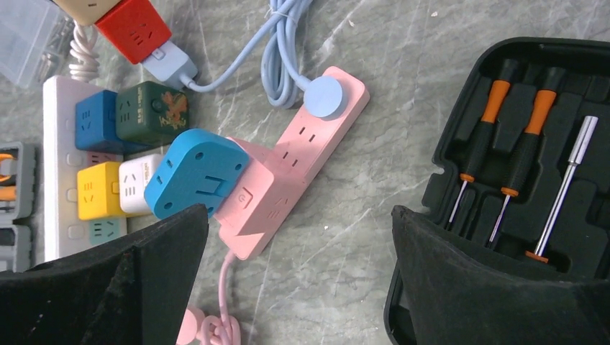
### In an image editor, if I drag the gripper horizontally until it overlaps the blue cube near (x=98, y=139), which direction, left or right, do I drag?
Left.

### If the image were spun a whole turn in its own plane, would the yellow cube near (x=96, y=177) lie to the right or left of the pink plug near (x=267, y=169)?
Left.

### To blur out the blue cube near (x=98, y=139) for privacy, which half of the image can stay sharp, left or right?
Right.

### If the robot grabbed at the view's centre and missed the yellow cube near (x=96, y=177), on which side of the yellow cube near (x=96, y=177) did that attempt land, right or left?
Right.

### If something moved straight from the lens to each object at the same pace, which trip, to the pink plug or the yellow cube near (x=96, y=177), would be quicker?
The pink plug.

